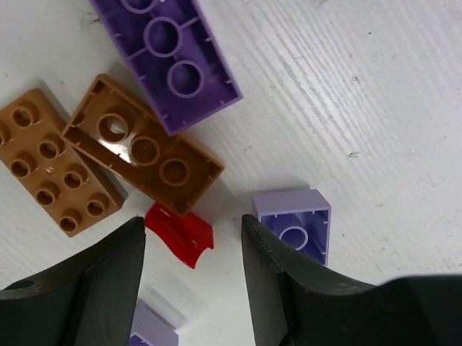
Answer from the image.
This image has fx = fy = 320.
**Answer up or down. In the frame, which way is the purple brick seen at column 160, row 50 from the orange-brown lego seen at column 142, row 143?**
Up.

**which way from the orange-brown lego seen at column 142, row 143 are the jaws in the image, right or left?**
Right.

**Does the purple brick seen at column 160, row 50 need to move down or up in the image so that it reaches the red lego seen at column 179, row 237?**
Down.

